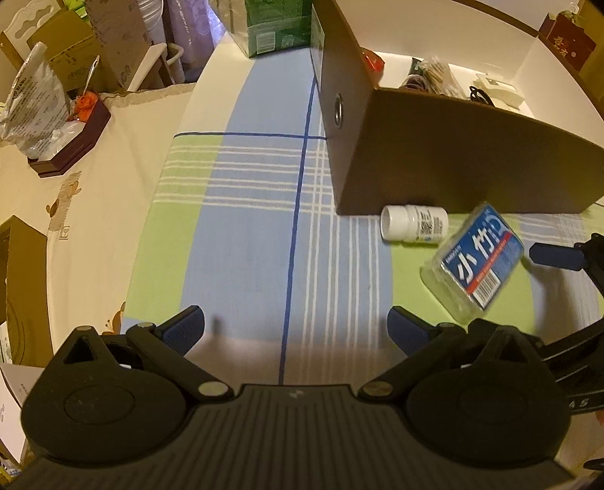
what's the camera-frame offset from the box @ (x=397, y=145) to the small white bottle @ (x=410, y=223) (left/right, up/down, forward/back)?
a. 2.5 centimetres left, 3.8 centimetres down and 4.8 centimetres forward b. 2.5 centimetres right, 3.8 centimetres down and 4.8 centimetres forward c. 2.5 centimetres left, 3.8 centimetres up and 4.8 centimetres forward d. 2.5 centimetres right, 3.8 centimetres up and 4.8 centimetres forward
b
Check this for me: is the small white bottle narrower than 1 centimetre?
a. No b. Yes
a
